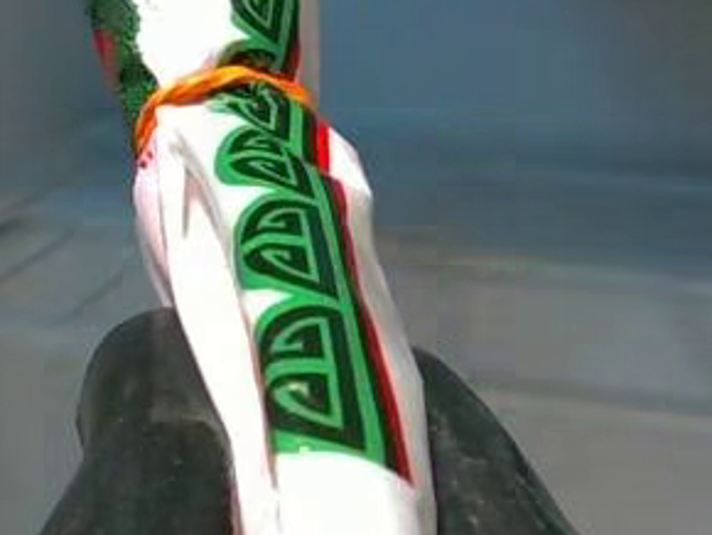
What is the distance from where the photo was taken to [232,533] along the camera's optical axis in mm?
64

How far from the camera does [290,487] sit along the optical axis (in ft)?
0.208

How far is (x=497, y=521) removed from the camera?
0.066 m

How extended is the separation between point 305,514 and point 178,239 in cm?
3.1

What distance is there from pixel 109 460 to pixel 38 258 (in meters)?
0.241

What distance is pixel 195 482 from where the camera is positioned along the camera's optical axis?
2.51 inches

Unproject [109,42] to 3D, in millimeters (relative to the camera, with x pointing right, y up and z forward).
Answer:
(-31, 28, 121)

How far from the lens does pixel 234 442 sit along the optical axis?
67 millimetres

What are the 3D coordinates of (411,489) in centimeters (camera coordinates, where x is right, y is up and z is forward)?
(0.3, -1.5, 6.6)

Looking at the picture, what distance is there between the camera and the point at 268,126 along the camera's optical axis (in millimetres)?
97

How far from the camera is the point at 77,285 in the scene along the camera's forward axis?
0.911ft

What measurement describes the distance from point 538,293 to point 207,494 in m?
0.255

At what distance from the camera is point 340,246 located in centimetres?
7.9

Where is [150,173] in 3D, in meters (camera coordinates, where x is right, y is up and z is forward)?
(-0.020, 0.009, 0.097)

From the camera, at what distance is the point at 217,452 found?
0.067 m

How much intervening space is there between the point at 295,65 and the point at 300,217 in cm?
4.2

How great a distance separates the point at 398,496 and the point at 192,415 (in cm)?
1.5

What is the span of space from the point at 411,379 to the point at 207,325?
0.016m
